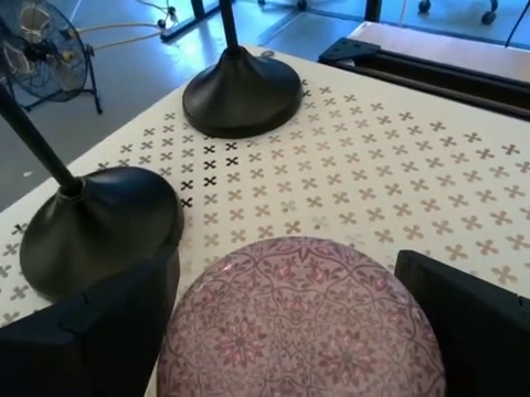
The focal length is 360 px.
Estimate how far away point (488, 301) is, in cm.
7.1
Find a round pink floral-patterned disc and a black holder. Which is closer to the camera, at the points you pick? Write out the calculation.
Round pink floral-patterned disc: pixel (299, 323), depth ≈ 7.8 cm
Black holder: pixel (243, 95), depth ≈ 18.4 cm
Comparison: 7.8 < 18.4
Closer to the camera: round pink floral-patterned disc
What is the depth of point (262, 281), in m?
0.085
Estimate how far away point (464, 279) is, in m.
0.083
